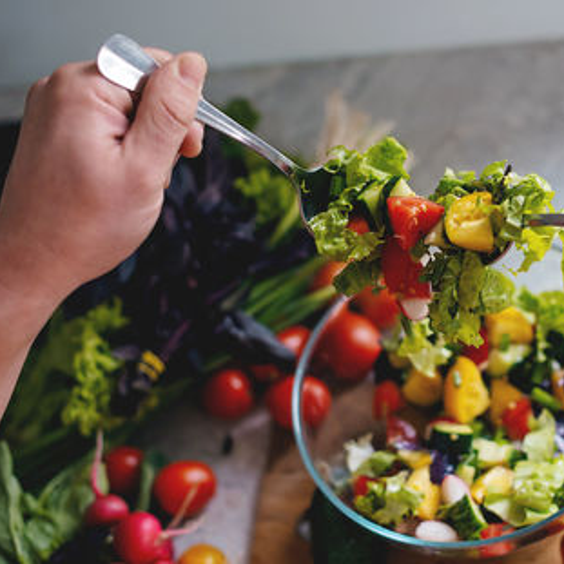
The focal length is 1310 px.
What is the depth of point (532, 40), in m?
1.10
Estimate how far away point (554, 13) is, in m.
1.08
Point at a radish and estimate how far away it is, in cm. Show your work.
Position in the image: (104, 501)
Endpoints: (97, 434), (107, 525)
Size in the image = √((107 − 97)² + (525 − 434)²) = 92 px
Real size ≈ 6.3 cm
Distance = focal length × real size / size in the image = 1310 × 6.3 / 92 = 89.7 cm
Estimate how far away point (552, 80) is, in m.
1.08
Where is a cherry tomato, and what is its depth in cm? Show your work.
Position in the image: (349, 345)
Endpoints: (345, 378), (354, 312)
Size in the image = √((354 − 345)² + (378 − 312)²) = 67 px
Real size ≈ 4.7 cm
Distance = focal length × real size / size in the image = 1310 × 4.7 / 67 = 91.9 cm
